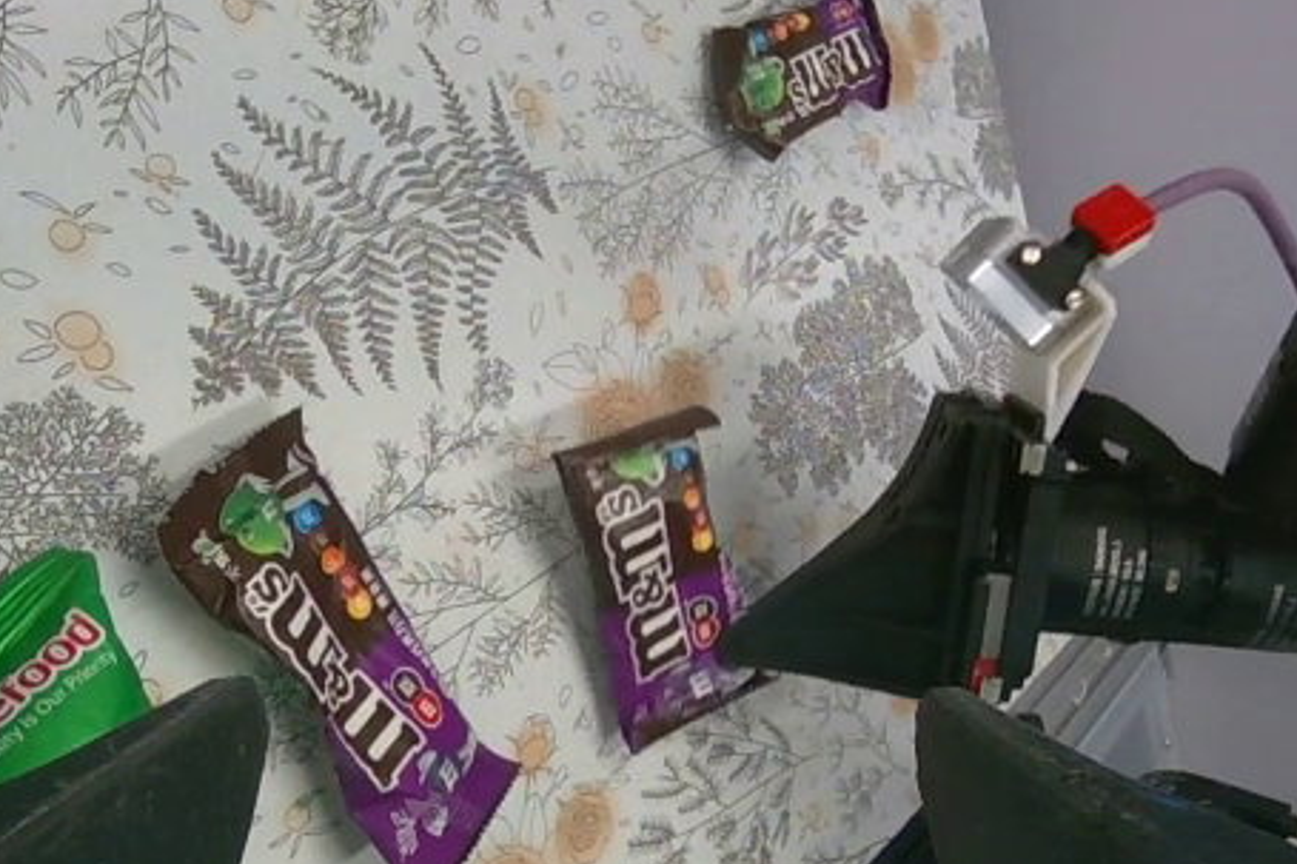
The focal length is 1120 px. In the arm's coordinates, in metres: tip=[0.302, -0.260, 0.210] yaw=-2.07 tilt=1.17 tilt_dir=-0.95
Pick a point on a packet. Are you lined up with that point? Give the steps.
Packet: at (665, 588)
Spot straight below the gripper: (68, 693)
Offset right in the picture ≈ 0.187 m
Offset up in the picture ≈ 0.036 m
Picture right, in the arm's axes = (cos(yaw), sin(yaw)) = (cos(-2.07), sin(-2.07)) = (-0.479, -0.878)
Picture up, in the arm's axes = (-sin(yaw), cos(yaw)) = (0.878, -0.479)
Move = offset right × picture right + offset up × picture up = 0.187 × (-0.479, -0.878) + 0.036 × (0.878, -0.479) = (-0.058, -0.181) m
New position = tip + move = (0.302, -0.260) + (-0.058, -0.181) = (0.244, -0.441) m
Length of the move = √((-0.058)² + (-0.181)²) = 0.190 m
Lined up (within 0.02 m)? 0.190 ≥ 0.02, so no
